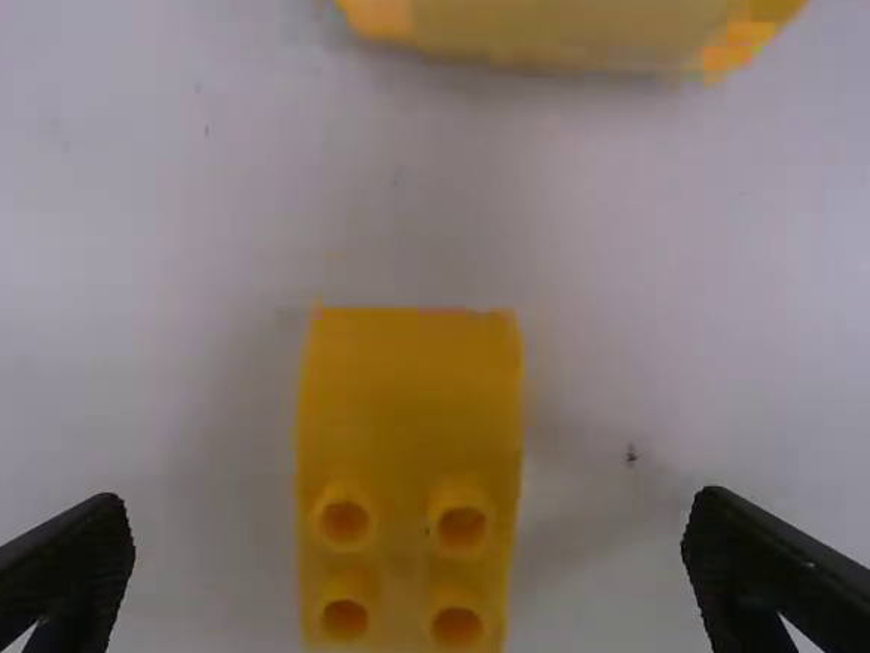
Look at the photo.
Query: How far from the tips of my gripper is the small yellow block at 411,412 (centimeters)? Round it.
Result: ~3 cm
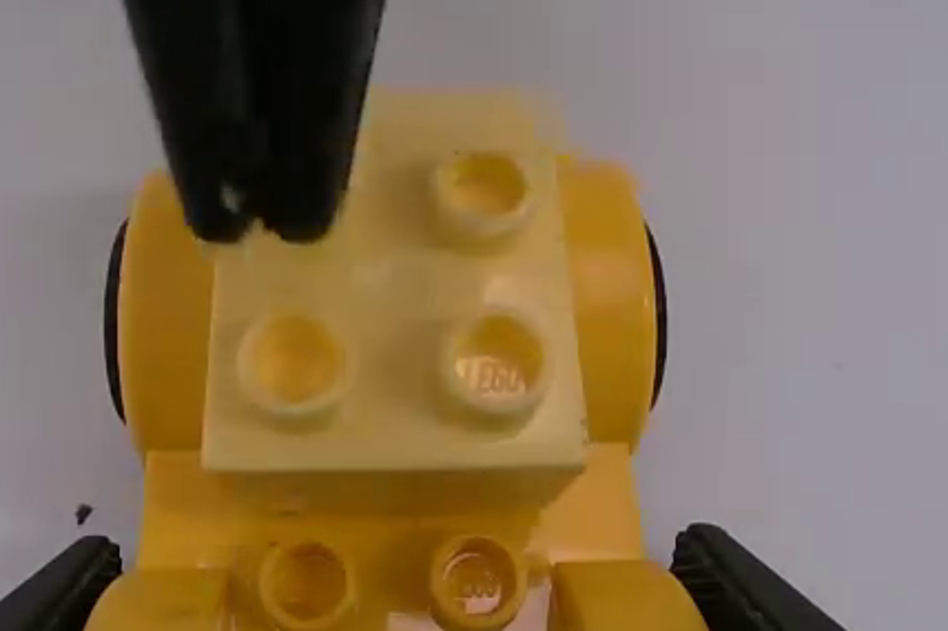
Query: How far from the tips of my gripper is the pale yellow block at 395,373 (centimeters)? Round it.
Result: ~3 cm
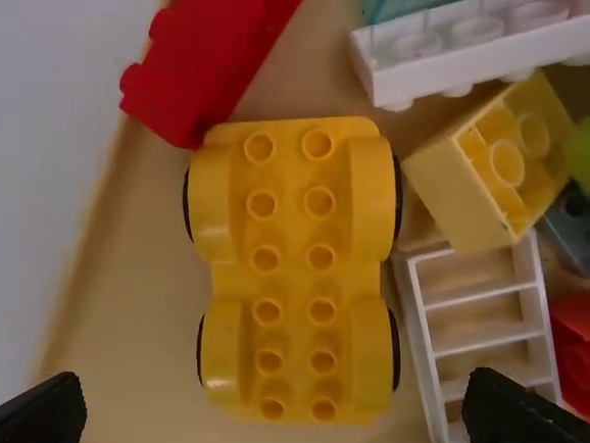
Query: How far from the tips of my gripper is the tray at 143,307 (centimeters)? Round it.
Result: ~8 cm
